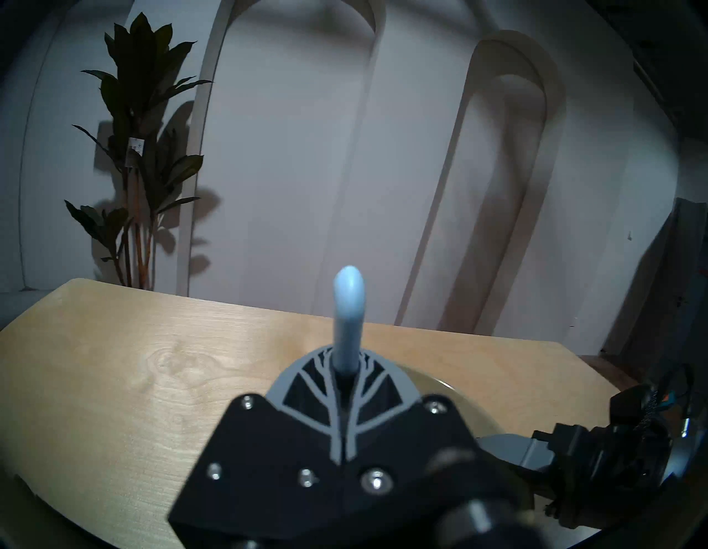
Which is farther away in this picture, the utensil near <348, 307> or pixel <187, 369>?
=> pixel <187, 369>
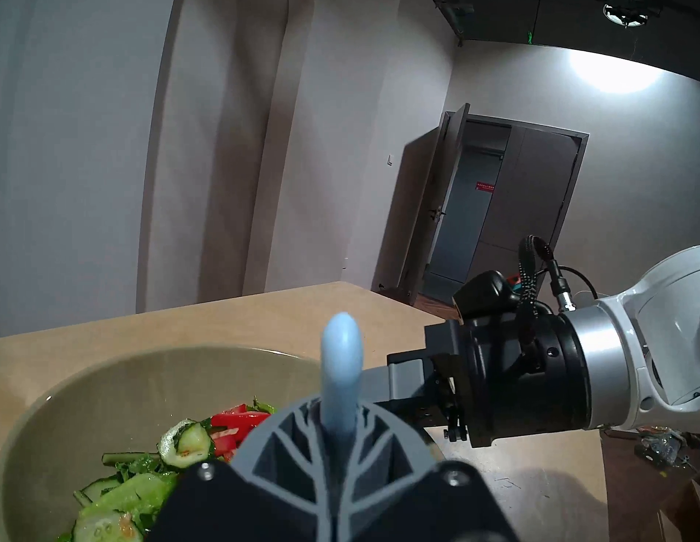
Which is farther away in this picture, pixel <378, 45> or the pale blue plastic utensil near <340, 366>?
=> pixel <378, 45>
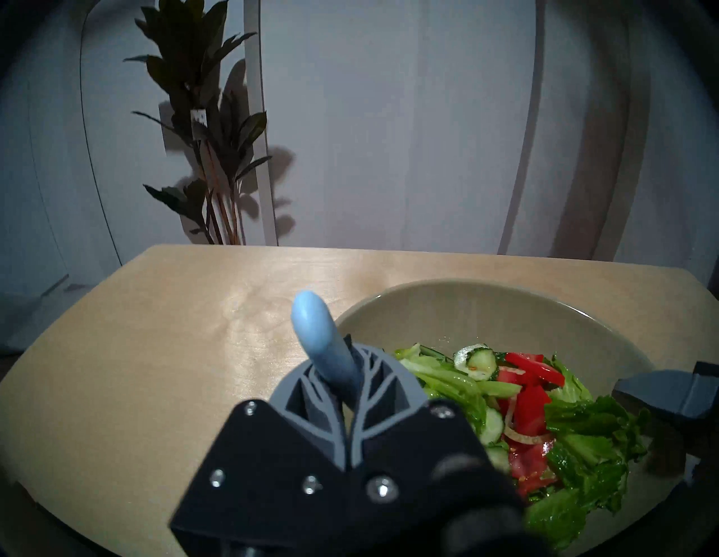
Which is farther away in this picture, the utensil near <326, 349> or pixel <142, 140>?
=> pixel <142, 140>
